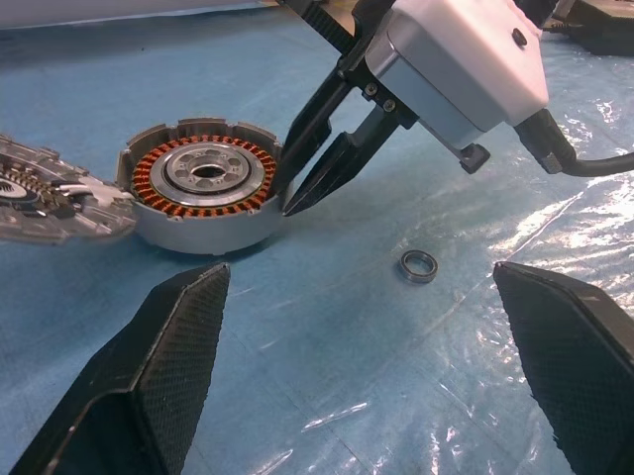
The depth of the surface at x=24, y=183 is 146 mm.
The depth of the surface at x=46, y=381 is 145 mm.
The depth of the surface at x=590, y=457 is 68 mm.
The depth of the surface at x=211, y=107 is 325 mm.
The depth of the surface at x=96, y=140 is 275 mm.
